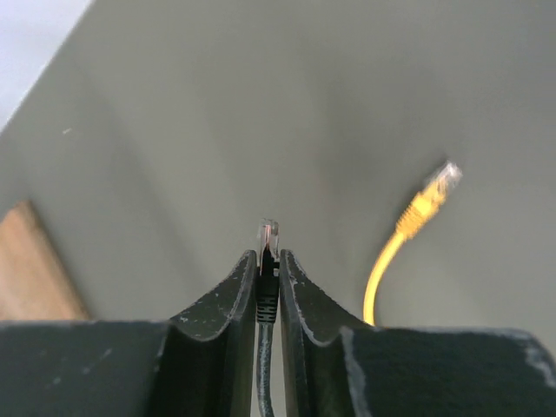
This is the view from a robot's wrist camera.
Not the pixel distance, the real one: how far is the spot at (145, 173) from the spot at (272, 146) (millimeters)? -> Somewhere around 120 mm.
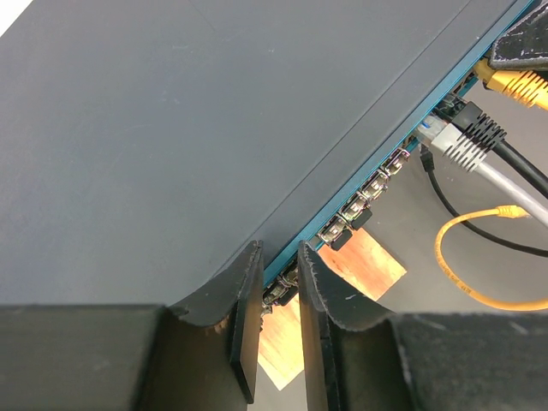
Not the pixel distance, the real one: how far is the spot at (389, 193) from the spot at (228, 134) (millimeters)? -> Somewhere around 337 mm.
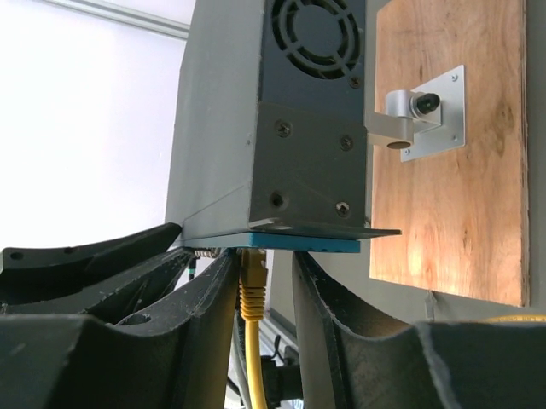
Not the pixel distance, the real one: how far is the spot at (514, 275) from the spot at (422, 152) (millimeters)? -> Somewhere around 187 mm.
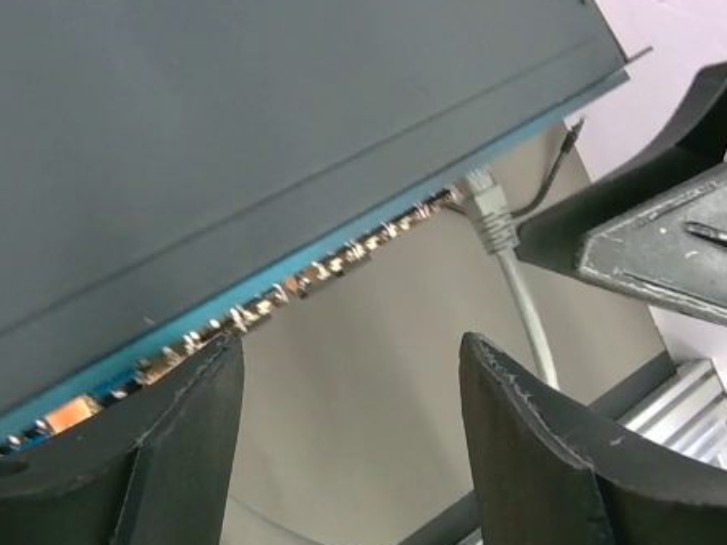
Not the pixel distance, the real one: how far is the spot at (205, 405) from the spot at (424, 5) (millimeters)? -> Somewhere around 158 mm.
